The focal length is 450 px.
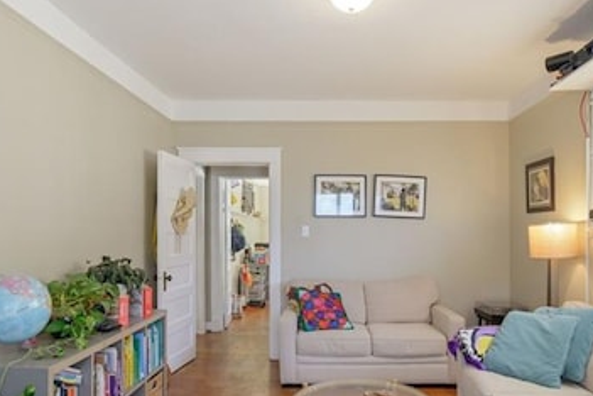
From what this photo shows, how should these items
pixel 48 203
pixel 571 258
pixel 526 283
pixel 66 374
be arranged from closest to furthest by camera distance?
pixel 66 374 < pixel 48 203 < pixel 571 258 < pixel 526 283

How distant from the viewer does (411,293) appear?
3978mm

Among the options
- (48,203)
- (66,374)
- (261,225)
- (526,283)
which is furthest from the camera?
(261,225)

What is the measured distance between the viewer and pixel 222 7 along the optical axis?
8.53ft

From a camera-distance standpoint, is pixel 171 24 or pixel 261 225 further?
pixel 261 225

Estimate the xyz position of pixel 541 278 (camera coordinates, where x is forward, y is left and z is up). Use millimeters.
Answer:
(3524, -2017, -664)

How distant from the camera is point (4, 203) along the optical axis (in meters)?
2.18

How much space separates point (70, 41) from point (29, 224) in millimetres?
1130

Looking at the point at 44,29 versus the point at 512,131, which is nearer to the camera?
the point at 44,29

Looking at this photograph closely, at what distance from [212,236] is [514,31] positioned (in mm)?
4184

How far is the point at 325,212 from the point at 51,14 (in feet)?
8.52

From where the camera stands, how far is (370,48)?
3.09 metres

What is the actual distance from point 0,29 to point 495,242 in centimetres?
401

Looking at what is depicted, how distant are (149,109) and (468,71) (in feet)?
8.53

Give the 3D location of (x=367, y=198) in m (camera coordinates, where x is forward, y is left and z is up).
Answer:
(4.32, -0.70, -0.03)

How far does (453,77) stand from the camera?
3625 mm

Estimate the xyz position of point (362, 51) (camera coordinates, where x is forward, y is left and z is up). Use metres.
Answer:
(3.15, -0.46, 0.97)

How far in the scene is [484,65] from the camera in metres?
3.37

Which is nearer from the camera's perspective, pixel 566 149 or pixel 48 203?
pixel 48 203

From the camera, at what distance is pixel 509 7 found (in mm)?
2527

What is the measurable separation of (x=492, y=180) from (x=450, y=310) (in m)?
1.32

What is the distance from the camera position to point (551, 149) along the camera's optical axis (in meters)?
3.45

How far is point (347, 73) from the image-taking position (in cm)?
360
